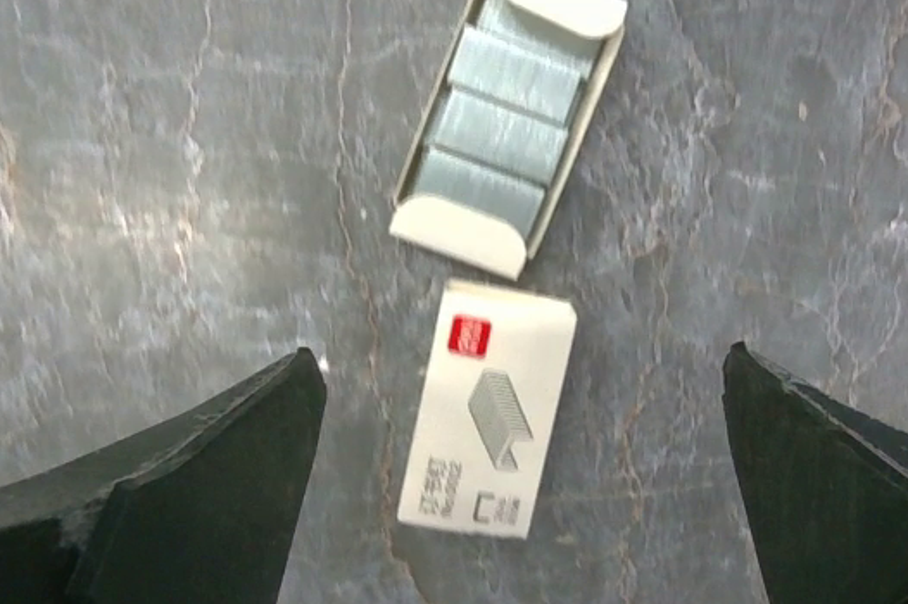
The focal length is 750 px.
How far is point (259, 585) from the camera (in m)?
0.115
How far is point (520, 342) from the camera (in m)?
0.162
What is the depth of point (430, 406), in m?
0.162
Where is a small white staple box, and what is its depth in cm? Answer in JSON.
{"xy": [503, 330], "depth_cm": 16.1}
